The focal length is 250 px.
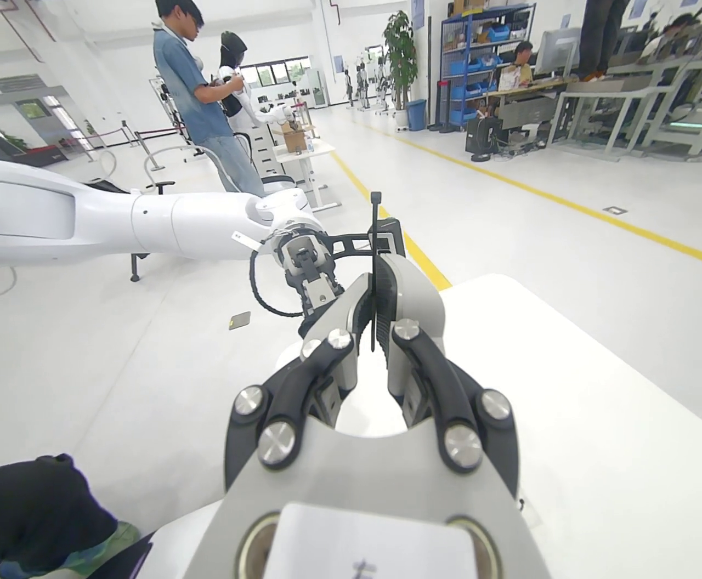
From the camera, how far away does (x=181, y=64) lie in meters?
1.554

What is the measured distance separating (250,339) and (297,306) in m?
0.332

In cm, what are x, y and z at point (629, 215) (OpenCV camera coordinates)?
(198.4, -42.4, 189.1)

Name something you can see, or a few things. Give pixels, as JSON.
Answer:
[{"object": "thin black zip tie", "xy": [374, 240]}]

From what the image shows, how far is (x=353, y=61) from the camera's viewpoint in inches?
230.66

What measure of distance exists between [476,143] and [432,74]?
6.148 ft

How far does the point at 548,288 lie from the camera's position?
1.448 meters

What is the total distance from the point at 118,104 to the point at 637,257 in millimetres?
8692

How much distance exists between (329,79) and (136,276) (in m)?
6.184

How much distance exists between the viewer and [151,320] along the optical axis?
1689 mm

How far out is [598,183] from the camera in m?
2.357

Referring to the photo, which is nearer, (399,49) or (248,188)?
(248,188)

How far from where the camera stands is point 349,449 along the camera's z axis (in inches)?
2.28

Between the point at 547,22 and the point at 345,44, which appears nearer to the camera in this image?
the point at 547,22

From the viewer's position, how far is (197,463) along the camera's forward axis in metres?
0.980

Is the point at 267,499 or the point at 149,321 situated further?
the point at 149,321

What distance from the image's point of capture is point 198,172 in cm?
447.9

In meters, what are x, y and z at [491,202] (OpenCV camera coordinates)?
(1.159, -0.669, 2.374)
